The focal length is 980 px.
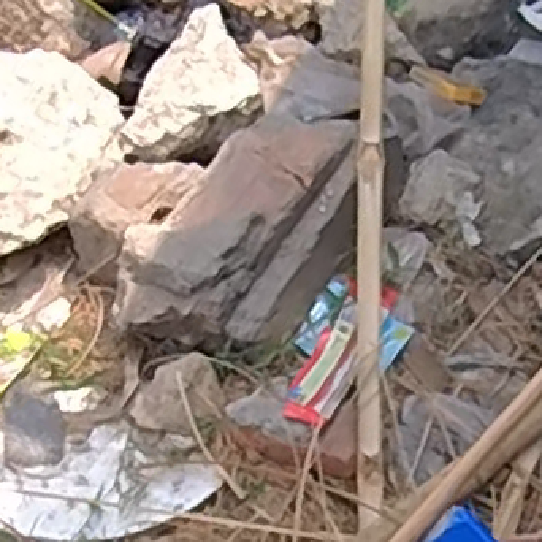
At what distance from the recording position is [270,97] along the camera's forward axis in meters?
1.245

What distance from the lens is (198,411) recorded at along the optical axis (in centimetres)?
99.7

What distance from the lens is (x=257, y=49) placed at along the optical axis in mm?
1331

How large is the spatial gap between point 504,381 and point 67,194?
0.512m

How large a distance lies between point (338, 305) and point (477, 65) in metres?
0.417

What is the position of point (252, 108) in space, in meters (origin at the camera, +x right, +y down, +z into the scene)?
(-0.021, -0.185, 1.130)

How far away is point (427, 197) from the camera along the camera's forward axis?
1.120m

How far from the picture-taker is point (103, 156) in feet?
3.715

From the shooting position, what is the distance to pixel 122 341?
1052 mm

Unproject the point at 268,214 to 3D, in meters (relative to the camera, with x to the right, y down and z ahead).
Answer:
(-0.003, -0.057, 0.998)

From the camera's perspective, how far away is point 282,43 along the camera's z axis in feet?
4.456

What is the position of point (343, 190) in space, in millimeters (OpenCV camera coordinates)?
(77, -85, 1050)

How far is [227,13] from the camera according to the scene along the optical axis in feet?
4.141

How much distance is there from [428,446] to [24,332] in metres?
0.455

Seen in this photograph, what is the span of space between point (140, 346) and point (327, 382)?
20.7cm

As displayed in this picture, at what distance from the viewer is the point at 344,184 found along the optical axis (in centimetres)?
105.3
